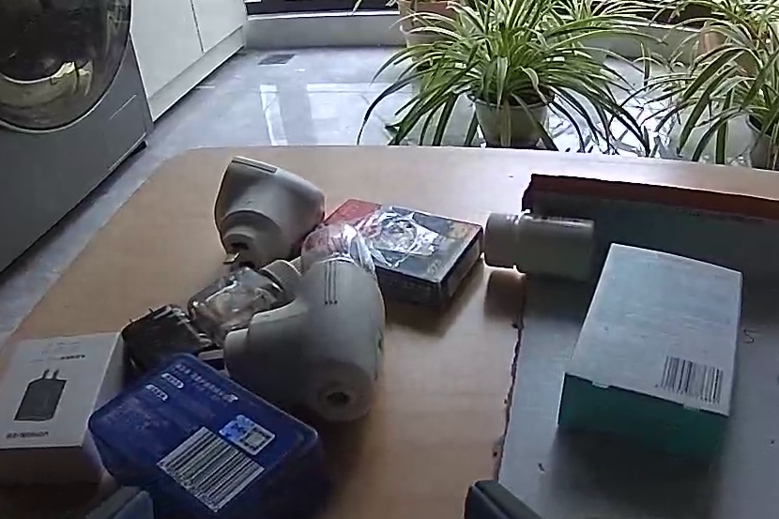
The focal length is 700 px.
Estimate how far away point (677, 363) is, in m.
0.25
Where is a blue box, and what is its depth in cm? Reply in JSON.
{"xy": [210, 456], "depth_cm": 25.0}
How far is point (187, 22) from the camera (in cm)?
155.5
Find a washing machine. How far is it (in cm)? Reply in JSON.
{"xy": [4, 38], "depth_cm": 96.2}
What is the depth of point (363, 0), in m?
1.75
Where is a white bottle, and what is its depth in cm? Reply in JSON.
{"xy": [539, 240], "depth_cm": 33.1}
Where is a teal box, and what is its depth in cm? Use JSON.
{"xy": [651, 353], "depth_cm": 25.5}
